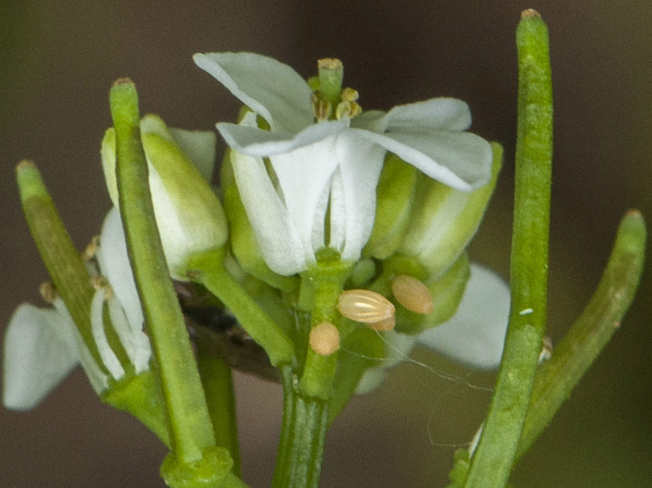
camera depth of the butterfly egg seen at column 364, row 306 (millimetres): 28
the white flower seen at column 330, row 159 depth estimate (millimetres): 27
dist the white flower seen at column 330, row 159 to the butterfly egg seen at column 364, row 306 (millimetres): 3
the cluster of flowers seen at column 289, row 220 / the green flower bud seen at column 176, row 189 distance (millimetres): 3
